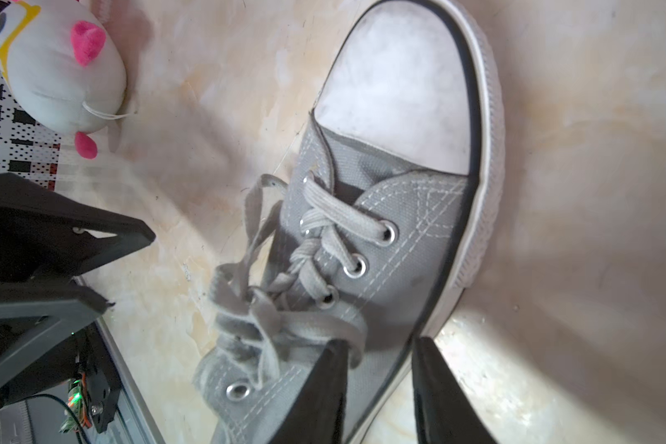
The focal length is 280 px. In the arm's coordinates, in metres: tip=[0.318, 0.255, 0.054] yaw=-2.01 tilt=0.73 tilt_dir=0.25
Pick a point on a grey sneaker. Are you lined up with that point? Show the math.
Grey sneaker: at (380, 224)
Where the gripper would land if it went straight down: (394, 346)
Error right in the picture ~ 0.000 m
Error up in the picture ~ 0.043 m
Picture right, in the arm's axes = (cos(yaw), sin(yaw)) = (cos(-2.01), sin(-2.01)) = (-0.425, -0.905)
Picture up, in the arm's axes = (-sin(yaw), cos(yaw)) = (0.905, -0.425)
Move = error right * picture right + error up * picture up = 0.000 * (-0.425, -0.905) + 0.043 * (0.905, -0.425) = (0.039, -0.018) m
New position = tip + move = (0.318, 0.255) + (0.039, -0.018) = (0.357, 0.237) m
Length of the move = sqrt(0.039**2 + (-0.018)**2) = 0.043 m
Lined up (within 0.02 m)? 0.043 >= 0.02, so no
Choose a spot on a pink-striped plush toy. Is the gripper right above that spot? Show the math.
Pink-striped plush toy: at (56, 55)
Where the gripper would land if it went straight down: (394, 346)
Error right in the picture ~ -0.324 m
Error up in the picture ~ 0.185 m
Picture right, in the arm's axes = (cos(yaw), sin(yaw)) = (cos(-2.01), sin(-2.01)) = (-0.425, -0.905)
Picture up, in the arm's axes = (-sin(yaw), cos(yaw)) = (0.905, -0.425)
Move = error right * picture right + error up * picture up = -0.324 * (-0.425, -0.905) + 0.185 * (0.905, -0.425) = (0.305, 0.215) m
New position = tip + move = (0.318, 0.255) + (0.305, 0.215) = (0.623, 0.470) m
Length of the move = sqrt(0.305**2 + 0.215**2) = 0.373 m
Lined up (within 0.02 m)? 0.373 >= 0.02, so no
